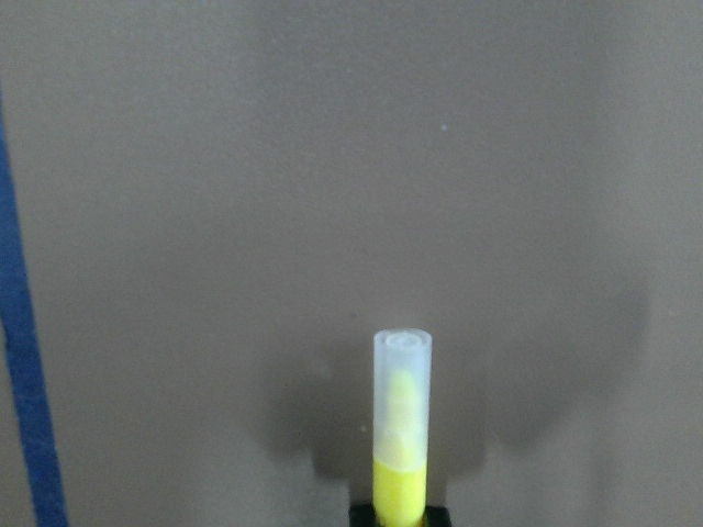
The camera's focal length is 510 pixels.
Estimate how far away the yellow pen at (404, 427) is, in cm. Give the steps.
Real span ~ 1.4 cm
Edge pixels: (374, 427), (427, 428)
Apparent span = sqrt((427 - 374)**2 + (428 - 427)**2) = 53 px
Depth = focal length * real span / apparent span = 510 * 1.4 / 53 = 13.5 cm
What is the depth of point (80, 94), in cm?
12.8
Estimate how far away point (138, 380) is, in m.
0.15
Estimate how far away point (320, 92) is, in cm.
13.0
